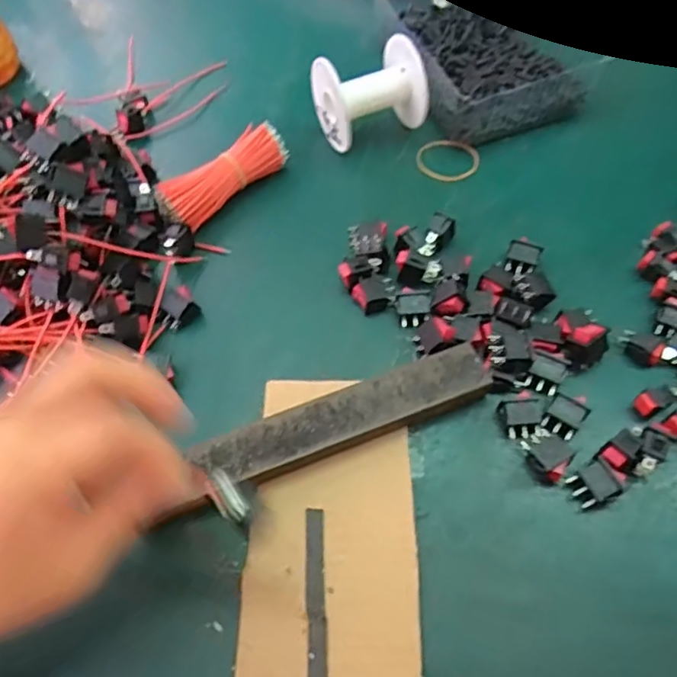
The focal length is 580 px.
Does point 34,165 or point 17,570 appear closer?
point 17,570

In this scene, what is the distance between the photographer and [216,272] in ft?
1.30

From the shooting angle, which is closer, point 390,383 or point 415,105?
point 390,383

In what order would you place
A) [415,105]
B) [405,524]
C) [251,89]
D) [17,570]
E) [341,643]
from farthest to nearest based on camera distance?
[251,89] > [415,105] > [405,524] > [341,643] > [17,570]

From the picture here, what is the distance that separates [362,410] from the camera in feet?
1.04

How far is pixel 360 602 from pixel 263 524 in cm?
6.2

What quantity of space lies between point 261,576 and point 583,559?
15.8 cm

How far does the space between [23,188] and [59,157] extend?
3.0 centimetres

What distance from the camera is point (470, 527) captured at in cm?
29.7

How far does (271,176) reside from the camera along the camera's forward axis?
43.6 centimetres

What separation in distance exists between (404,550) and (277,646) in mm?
75

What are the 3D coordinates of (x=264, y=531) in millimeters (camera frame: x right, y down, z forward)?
(-38, 99, 300)

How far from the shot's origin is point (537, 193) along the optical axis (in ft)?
1.40

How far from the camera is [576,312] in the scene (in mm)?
353

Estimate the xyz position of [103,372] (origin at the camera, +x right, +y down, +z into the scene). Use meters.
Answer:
(-0.088, 0.013, 0.220)

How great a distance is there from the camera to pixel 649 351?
0.34 m

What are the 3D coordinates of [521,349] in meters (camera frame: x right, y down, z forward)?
(0.102, 0.006, 0.326)

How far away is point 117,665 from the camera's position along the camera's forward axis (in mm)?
278

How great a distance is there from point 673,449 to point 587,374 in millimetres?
59

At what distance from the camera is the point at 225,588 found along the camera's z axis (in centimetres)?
28.9

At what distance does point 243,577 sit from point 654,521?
20.8 centimetres

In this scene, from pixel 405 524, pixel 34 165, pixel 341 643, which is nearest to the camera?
pixel 341 643

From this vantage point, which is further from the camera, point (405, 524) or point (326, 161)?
point (326, 161)
